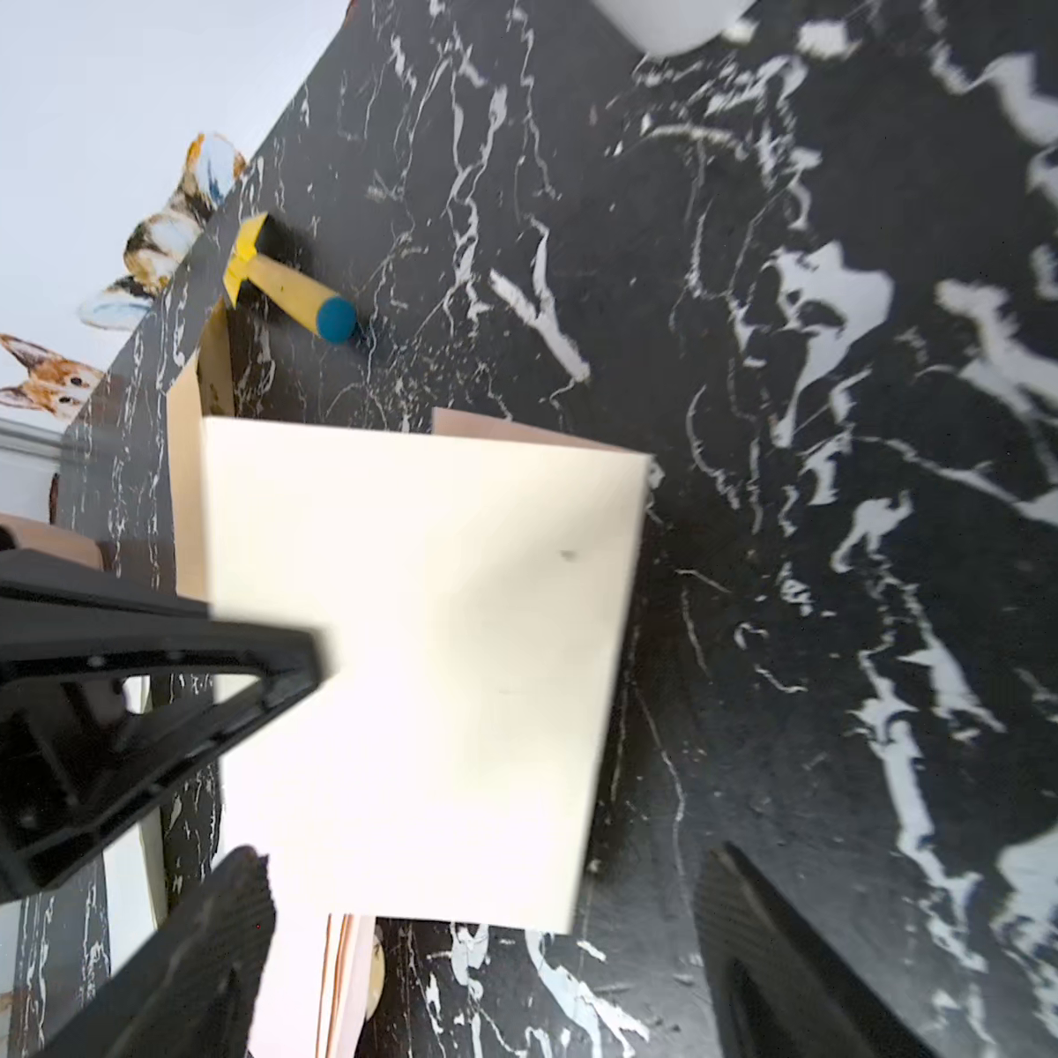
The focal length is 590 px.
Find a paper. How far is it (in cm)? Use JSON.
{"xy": [453, 553], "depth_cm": 14.6}
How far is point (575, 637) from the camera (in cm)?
15.3
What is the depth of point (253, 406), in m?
0.415
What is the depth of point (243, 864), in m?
0.094
